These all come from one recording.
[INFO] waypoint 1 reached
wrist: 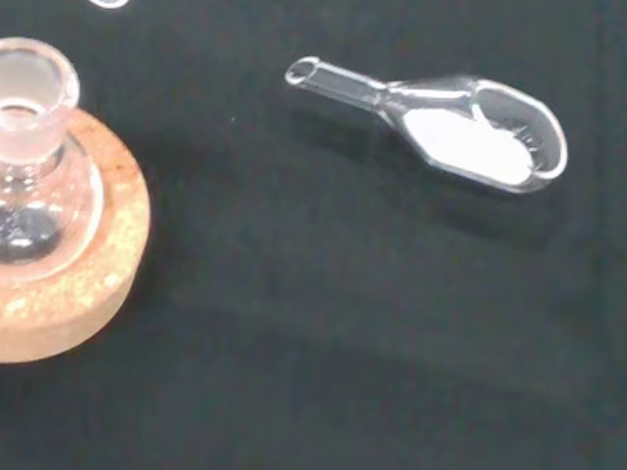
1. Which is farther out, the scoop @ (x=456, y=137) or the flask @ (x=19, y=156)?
The scoop
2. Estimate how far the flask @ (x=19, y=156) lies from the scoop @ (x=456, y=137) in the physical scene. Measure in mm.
Approx. 178 millimetres
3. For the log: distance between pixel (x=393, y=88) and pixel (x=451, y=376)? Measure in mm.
Approx. 107 millimetres
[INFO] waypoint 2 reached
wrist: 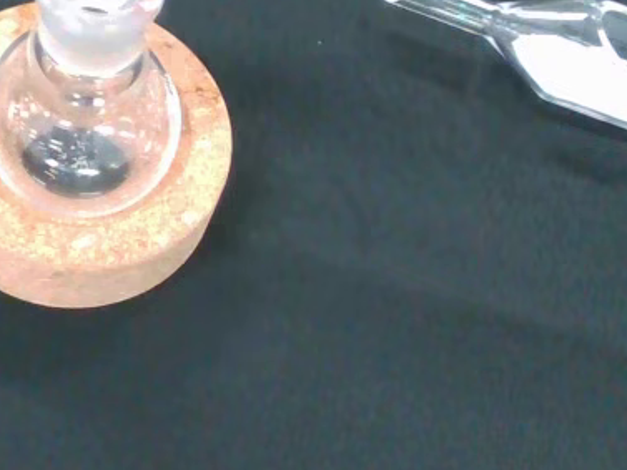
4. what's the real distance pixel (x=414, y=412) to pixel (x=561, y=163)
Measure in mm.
Approx. 102 millimetres
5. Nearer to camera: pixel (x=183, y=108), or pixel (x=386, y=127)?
Pixel (x=183, y=108)
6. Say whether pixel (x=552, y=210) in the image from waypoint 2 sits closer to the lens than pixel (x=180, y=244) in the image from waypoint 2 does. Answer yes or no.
No
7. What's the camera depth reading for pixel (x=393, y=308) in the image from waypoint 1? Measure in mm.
Approx. 349 millimetres
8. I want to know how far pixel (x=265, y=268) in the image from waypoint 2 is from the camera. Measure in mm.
Approx. 289 millimetres
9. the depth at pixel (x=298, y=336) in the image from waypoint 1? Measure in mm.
Approx. 333 millimetres
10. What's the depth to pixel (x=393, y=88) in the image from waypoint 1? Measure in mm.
Approx. 373 millimetres
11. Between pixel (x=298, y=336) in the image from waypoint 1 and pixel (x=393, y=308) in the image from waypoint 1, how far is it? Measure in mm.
Approx. 37 millimetres
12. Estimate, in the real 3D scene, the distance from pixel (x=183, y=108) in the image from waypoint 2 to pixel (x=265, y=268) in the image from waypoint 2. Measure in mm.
Approx. 53 millimetres
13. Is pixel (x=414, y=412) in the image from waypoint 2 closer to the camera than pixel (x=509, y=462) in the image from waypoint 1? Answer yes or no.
Yes
